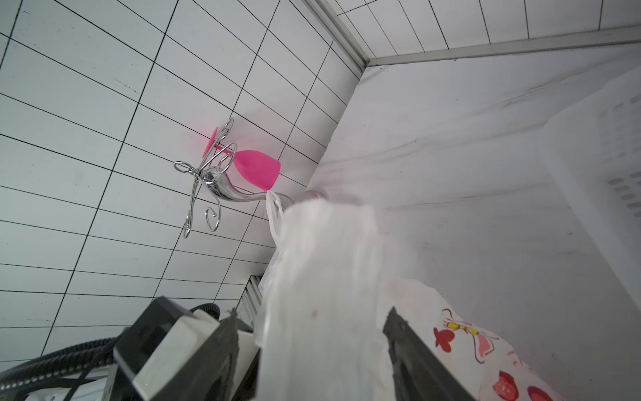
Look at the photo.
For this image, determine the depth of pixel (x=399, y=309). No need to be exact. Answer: About 10 inches
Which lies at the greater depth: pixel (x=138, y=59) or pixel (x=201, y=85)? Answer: Pixel (x=201, y=85)
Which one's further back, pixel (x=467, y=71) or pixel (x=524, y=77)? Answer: Pixel (x=467, y=71)
